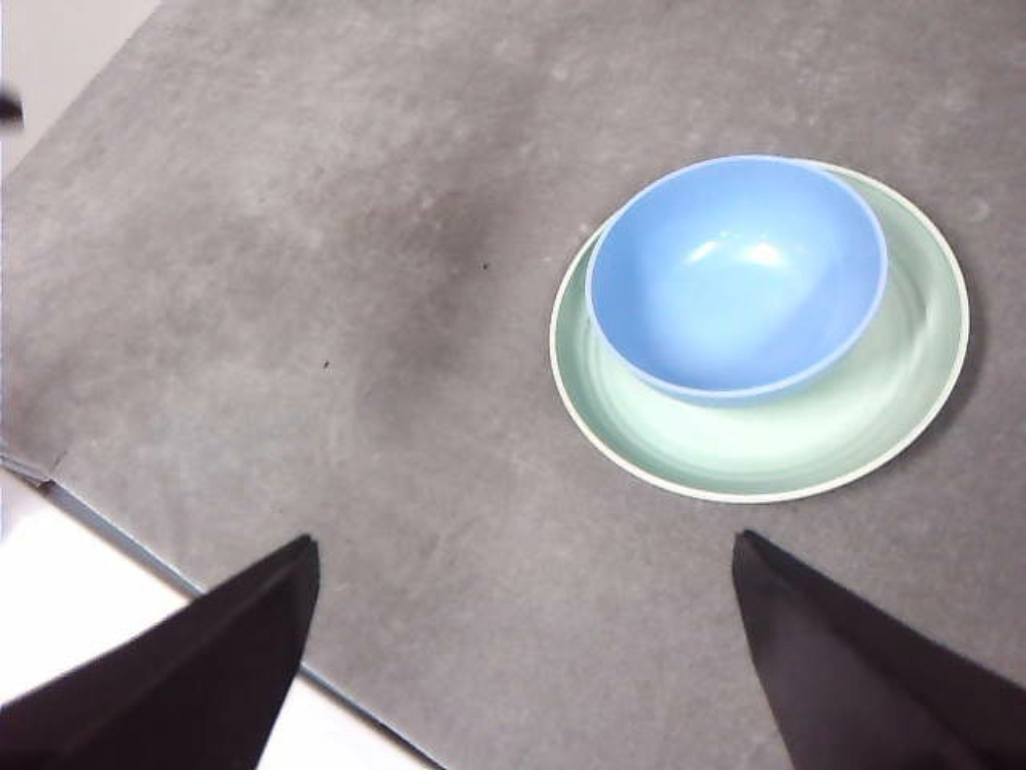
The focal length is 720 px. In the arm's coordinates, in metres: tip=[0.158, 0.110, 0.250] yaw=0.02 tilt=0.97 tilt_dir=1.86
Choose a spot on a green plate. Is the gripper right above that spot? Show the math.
Green plate: pixel (898, 421)
Going straight down, the gripper lands at: (719, 720)
Offset right in the picture ≈ 0.096 m
Offset up in the picture ≈ 0.117 m
Picture right, in the arm's axes = (cos(yaw), sin(yaw)) = (cos(0.02), sin(0.02)) = (1.000, 0.020)
Picture up, in the arm's axes = (-sin(yaw), cos(yaw)) = (-0.020, 1.000)
Move = offset right × picture right + offset up × picture up = 0.096 × (1.000, 0.020) + 0.117 × (-0.020, 1.000) = (0.094, 0.119) m
Target = tip + move = (0.158, 0.110) + (0.094, 0.119) = (0.252, 0.229) m
Distance to move = √(0.094² + 0.119²) = 0.152 m
Lined up (within 0.02 m)? 0.152 ≥ 0.02, so no
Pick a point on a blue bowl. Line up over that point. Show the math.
Blue bowl: pixel (736, 273)
Going straight down, the gripper lands at: (719, 720)
Offset right in the picture ≈ 0.040 m
Offset up in the picture ≈ 0.224 m
Picture right, in the arm's axes = (cos(yaw), sin(yaw)) = (cos(0.02), sin(0.02)) = (1.000, 0.020)
Picture up, in the arm's axes = (-sin(yaw), cos(yaw)) = (-0.020, 1.000)
Move = offset right × picture right + offset up × picture up = 0.040 × (1.000, 0.020) + 0.224 × (-0.020, 1.000) = (0.036, 0.225) m
Target = tip + move = (0.158, 0.110) + (0.036, 0.225) = (0.194, 0.335) m
Distance to move = √(0.036² + 0.225²) = 0.228 m
Lined up to begin with (within 0.02 m)? 0.228 ≥ 0.02, so no
